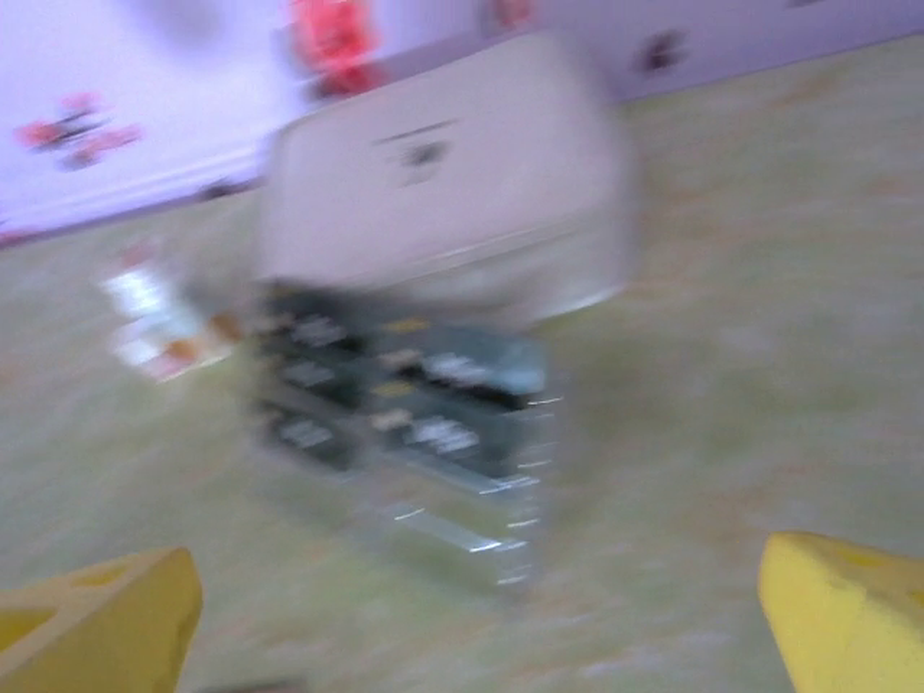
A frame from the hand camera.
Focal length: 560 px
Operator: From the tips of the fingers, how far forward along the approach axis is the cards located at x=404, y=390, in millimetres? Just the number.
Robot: 190
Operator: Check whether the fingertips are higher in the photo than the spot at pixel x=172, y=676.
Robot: yes
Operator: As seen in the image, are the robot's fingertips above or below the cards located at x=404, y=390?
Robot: below
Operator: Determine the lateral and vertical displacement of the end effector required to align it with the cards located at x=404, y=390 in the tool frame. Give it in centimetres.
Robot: left 3.4; down 7.2
